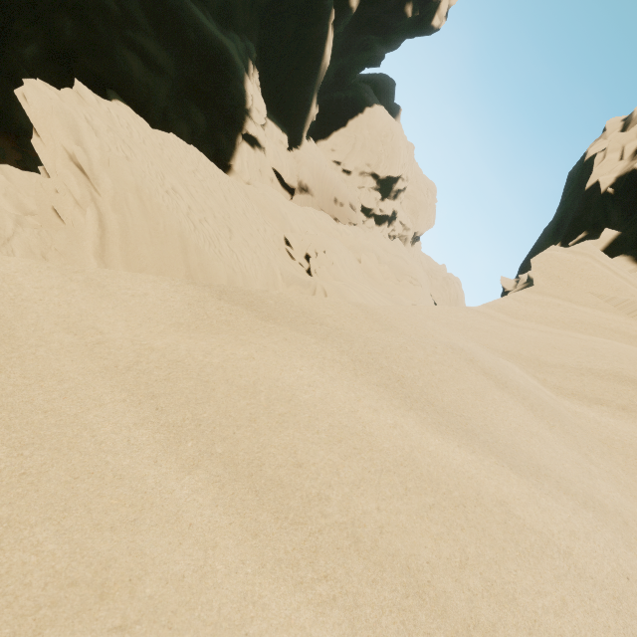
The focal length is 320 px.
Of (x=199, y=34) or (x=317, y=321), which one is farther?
(x=199, y=34)

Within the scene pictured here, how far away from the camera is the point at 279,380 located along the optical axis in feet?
4.64

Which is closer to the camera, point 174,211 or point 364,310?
point 364,310

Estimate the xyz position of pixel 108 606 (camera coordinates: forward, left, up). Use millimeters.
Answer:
(783, 515, -709)

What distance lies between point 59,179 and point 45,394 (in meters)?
9.12

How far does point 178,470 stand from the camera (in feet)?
3.53

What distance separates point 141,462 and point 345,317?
1.45 meters

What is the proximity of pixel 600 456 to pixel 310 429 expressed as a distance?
1.87m

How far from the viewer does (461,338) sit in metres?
2.65

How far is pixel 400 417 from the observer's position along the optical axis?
1.48 metres

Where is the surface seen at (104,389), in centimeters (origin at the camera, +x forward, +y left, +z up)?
(126, 85, -28)

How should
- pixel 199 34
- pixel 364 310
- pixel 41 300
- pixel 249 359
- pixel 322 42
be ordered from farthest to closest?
pixel 322 42 → pixel 199 34 → pixel 364 310 → pixel 41 300 → pixel 249 359

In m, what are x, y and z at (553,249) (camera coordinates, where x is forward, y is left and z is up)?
(5.42, -4.01, 1.18)

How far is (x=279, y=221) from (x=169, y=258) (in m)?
11.1

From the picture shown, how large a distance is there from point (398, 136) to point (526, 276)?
43588 mm

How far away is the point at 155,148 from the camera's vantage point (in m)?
11.8

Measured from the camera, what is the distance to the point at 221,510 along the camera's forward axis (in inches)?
40.1

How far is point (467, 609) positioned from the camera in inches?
39.5

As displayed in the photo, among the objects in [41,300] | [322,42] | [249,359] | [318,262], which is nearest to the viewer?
[249,359]

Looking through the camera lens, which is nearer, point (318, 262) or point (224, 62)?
point (318, 262)

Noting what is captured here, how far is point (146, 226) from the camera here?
28.0 feet

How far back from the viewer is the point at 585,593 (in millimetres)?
1155

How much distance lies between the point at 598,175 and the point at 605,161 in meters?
0.97
